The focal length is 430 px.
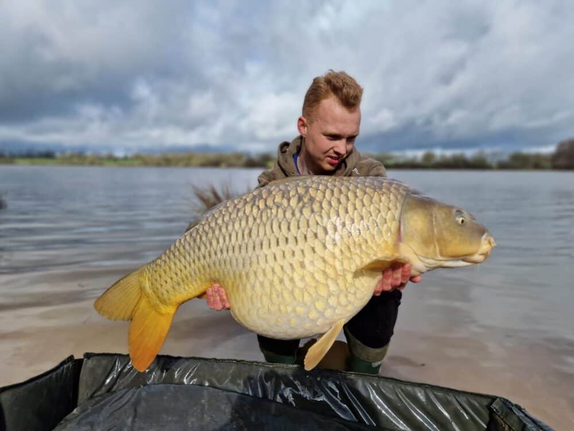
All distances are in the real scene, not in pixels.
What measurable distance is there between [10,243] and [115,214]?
2.91 m

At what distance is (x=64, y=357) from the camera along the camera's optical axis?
6.59 feet

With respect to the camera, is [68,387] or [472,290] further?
[472,290]

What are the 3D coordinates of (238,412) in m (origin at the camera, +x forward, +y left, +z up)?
(1.40, 0.16, -0.63)

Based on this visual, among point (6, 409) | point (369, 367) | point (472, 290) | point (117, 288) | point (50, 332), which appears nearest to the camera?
point (6, 409)

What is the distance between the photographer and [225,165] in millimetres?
38031

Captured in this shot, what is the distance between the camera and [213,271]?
4.32 ft

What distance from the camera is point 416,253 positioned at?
119cm

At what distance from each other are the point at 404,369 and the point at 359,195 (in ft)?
3.63

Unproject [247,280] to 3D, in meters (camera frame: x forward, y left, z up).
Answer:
(1.25, 0.11, -0.19)

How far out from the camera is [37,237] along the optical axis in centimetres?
541

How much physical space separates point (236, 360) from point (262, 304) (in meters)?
0.41

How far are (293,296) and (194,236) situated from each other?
0.38 meters

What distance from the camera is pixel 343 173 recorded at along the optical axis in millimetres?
1828

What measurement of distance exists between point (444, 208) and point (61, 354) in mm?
1864

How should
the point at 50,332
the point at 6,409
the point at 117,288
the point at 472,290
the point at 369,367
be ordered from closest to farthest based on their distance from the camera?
the point at 6,409, the point at 117,288, the point at 369,367, the point at 50,332, the point at 472,290

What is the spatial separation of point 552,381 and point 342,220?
131 centimetres

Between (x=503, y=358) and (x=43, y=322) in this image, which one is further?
(x=43, y=322)

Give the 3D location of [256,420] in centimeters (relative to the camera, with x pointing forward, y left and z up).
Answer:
(137, 10, -65)

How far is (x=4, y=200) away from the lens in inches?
380

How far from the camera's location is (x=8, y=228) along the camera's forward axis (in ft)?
20.1

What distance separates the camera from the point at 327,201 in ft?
3.93

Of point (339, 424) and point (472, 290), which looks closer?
point (339, 424)
